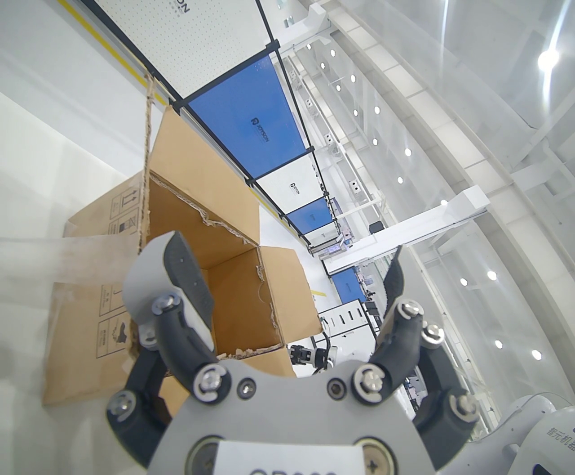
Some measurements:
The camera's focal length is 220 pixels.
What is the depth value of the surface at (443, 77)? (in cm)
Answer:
460.9 cm from the camera.
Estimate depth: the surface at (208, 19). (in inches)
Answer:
Around 60.6 in.
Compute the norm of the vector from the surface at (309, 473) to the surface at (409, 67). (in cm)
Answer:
738.5 cm or so.
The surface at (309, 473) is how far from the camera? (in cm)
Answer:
4.4 cm, roughly.
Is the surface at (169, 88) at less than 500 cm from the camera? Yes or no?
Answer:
Yes
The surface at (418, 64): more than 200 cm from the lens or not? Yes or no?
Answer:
Yes
